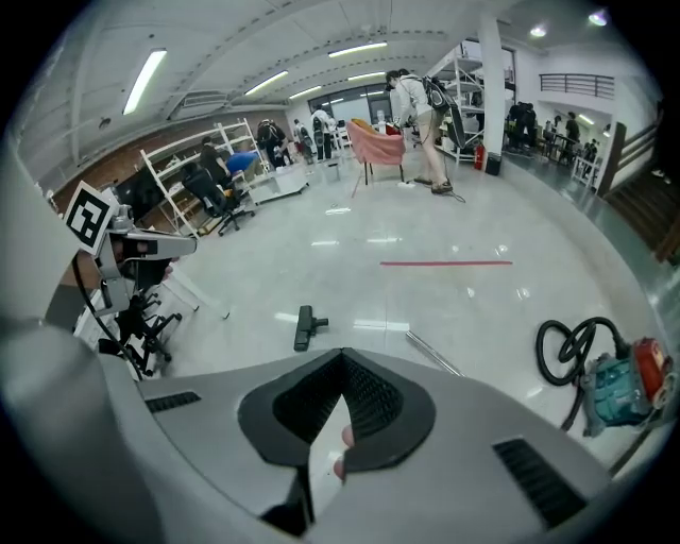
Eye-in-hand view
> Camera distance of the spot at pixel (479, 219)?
1125 millimeters
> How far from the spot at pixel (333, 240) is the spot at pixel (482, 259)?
1111 millimeters
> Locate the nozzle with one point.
(306, 326)
